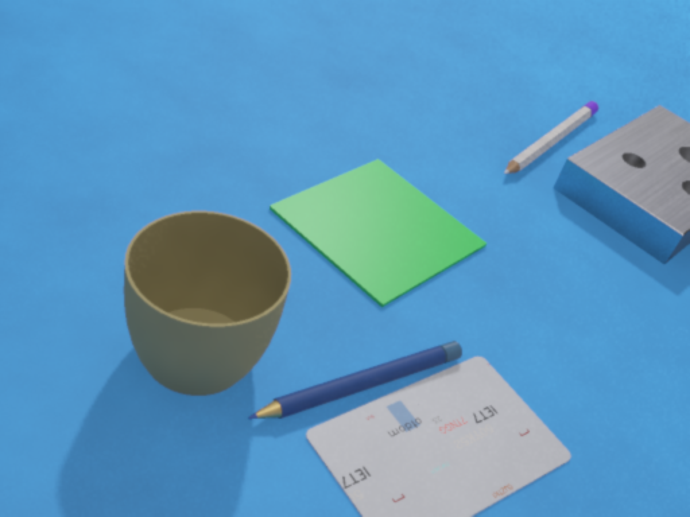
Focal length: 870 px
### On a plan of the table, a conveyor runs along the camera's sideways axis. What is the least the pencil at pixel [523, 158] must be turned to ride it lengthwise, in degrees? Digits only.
52

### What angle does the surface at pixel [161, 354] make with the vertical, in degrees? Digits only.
7

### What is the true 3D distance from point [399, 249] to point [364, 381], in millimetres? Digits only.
84

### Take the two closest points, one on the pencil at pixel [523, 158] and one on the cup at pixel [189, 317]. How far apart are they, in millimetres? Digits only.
174

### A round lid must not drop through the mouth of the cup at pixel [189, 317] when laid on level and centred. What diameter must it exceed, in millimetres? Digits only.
53

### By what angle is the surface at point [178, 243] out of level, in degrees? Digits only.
87

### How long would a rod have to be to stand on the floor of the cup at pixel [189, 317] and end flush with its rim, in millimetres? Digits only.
42

